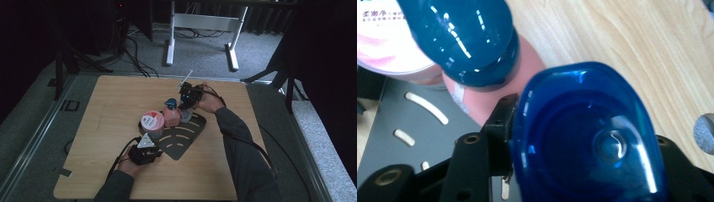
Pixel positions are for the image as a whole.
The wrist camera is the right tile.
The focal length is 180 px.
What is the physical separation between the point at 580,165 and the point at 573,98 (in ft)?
0.080

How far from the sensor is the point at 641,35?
0.746ft

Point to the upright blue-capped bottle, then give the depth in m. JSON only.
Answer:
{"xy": [586, 134], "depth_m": 0.067}

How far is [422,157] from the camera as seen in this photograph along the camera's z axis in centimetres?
19.3

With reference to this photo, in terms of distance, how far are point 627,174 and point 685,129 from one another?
21.4cm

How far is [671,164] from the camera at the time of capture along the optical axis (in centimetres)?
6.2

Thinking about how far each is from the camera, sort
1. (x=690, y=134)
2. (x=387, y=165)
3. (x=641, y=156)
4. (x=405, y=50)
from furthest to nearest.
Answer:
(x=690, y=134)
(x=387, y=165)
(x=405, y=50)
(x=641, y=156)

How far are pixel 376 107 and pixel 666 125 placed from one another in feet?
1.076

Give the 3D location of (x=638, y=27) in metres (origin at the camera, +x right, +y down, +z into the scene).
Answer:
(0.130, -0.092, 0.228)

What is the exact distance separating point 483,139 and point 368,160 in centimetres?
19.6

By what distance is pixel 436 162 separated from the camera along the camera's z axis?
194 millimetres

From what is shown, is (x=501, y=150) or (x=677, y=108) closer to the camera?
(x=501, y=150)

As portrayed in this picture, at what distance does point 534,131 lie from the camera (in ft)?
0.223

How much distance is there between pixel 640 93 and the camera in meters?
0.218

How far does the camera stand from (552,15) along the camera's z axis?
0.223 meters

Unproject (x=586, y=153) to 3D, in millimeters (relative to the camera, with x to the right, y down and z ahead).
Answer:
(18, 19, 65)

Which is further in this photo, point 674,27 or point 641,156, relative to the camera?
point 674,27

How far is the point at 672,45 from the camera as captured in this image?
0.228 meters
